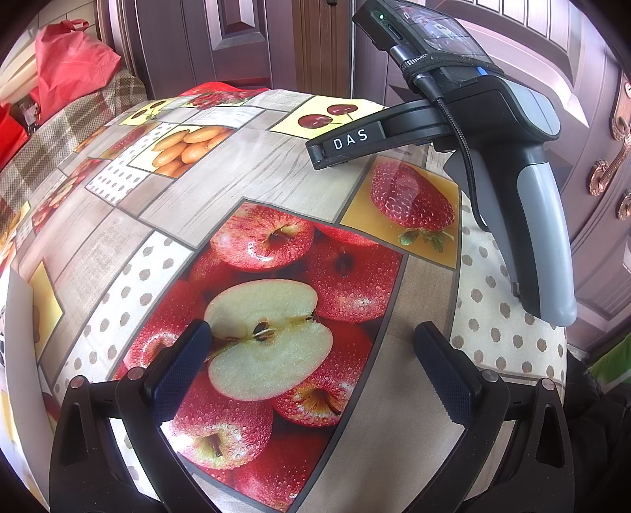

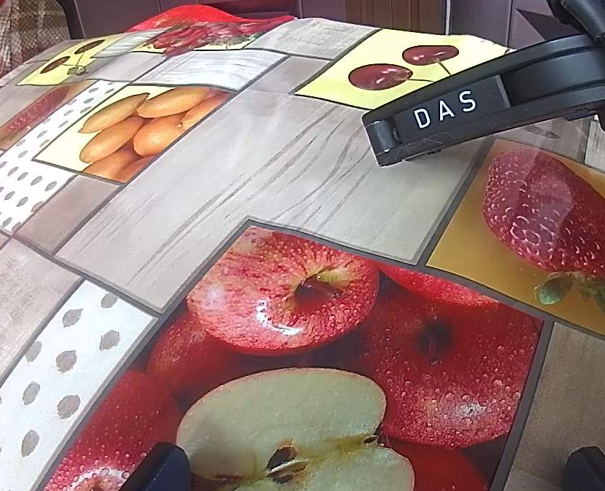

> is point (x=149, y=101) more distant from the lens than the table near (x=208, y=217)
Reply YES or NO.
YES
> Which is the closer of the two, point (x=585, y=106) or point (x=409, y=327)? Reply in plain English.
It's point (x=585, y=106).
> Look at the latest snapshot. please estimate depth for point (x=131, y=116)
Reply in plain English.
Somewhere near 285 millimetres.
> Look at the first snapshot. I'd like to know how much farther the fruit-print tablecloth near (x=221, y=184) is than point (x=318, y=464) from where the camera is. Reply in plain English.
Close to 107 millimetres.
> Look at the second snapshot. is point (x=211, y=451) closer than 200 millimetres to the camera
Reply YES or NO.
YES
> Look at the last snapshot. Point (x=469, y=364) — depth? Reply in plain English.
Somewhere near 120 millimetres.
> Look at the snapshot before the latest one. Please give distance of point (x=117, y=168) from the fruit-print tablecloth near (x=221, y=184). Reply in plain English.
Approximately 190 millimetres.
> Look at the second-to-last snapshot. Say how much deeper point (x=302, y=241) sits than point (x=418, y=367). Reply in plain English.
Around 45 millimetres deeper.
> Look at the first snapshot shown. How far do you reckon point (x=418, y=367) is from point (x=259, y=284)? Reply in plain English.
Around 92 millimetres, point to point.
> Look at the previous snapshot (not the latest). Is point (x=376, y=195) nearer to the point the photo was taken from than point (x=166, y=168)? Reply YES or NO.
YES
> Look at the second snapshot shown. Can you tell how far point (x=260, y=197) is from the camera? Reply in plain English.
That's 193 millimetres.
